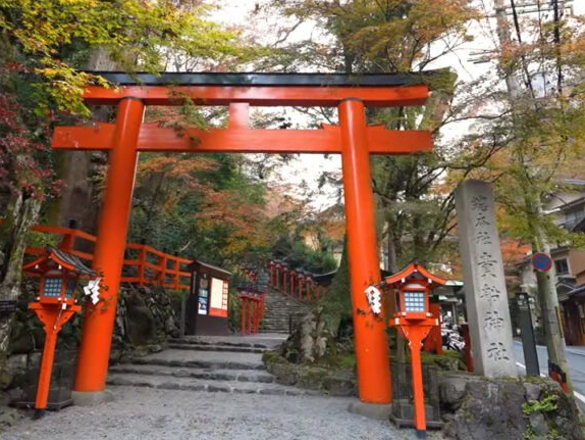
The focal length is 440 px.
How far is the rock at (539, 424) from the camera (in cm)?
572.7
